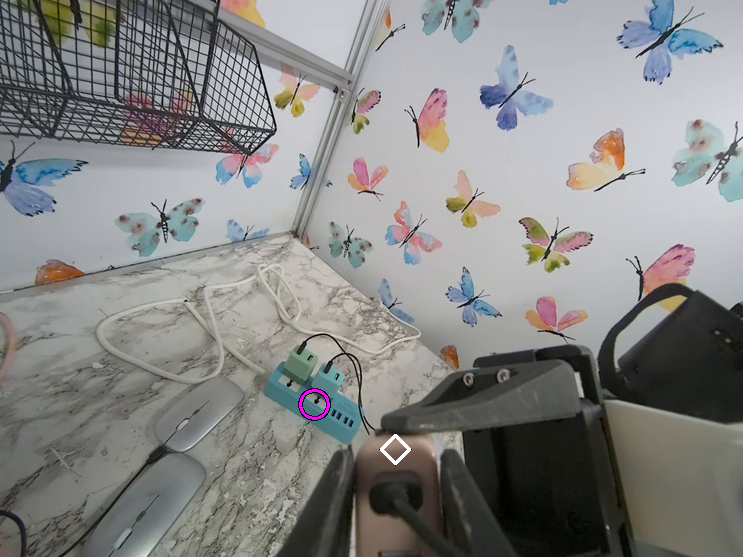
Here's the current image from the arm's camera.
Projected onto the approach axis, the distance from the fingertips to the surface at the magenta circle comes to 29.1 centimeters.
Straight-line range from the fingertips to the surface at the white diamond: 1.2 centimeters.
